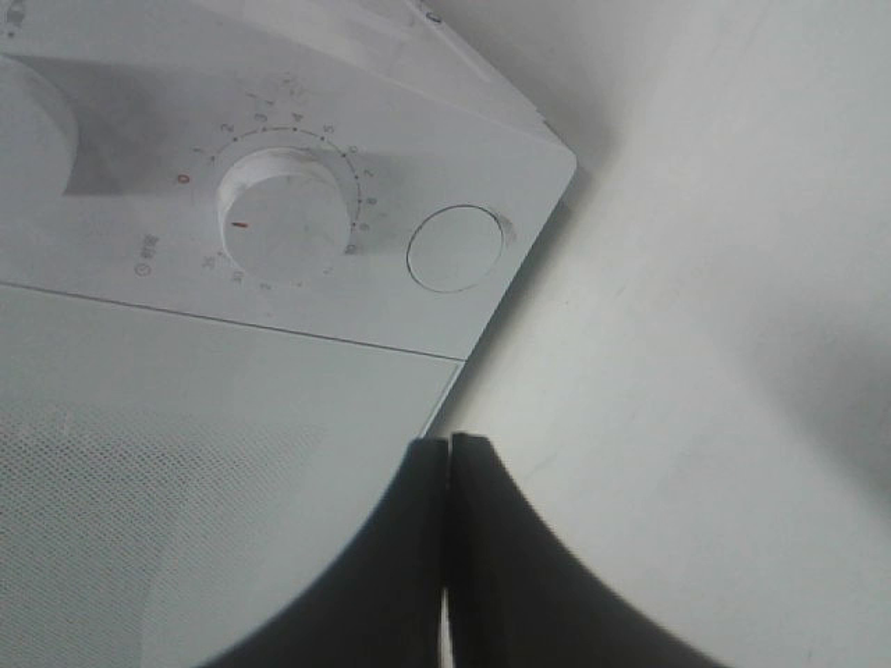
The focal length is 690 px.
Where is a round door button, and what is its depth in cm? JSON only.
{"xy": [461, 247], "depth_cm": 23.8}
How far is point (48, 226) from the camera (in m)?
0.193
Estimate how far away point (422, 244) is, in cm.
23.2
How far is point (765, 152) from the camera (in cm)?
19.0
